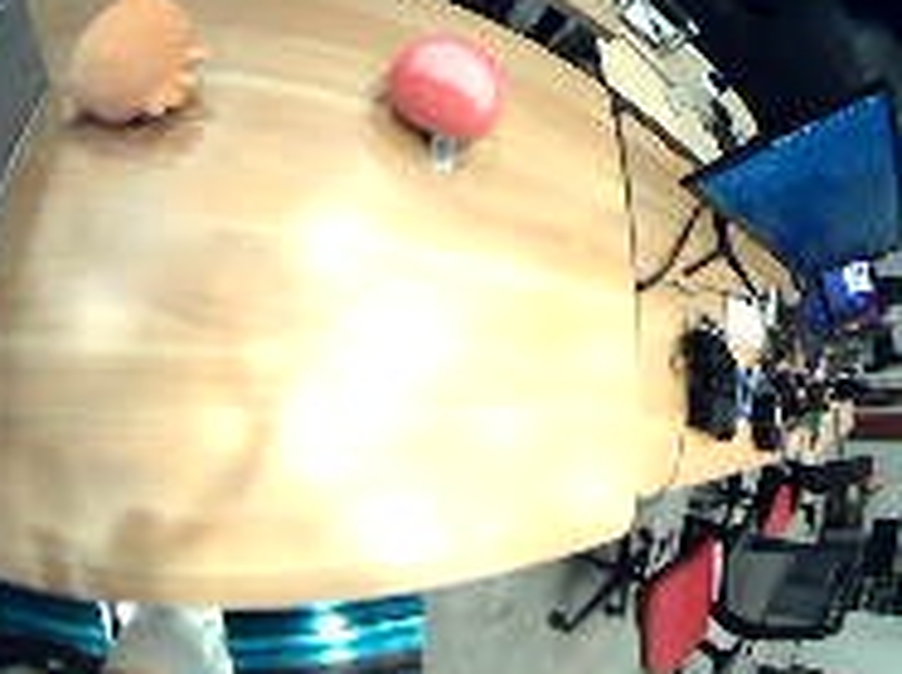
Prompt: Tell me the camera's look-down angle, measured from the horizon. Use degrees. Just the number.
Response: 63

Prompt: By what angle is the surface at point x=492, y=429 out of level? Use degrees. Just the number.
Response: 0

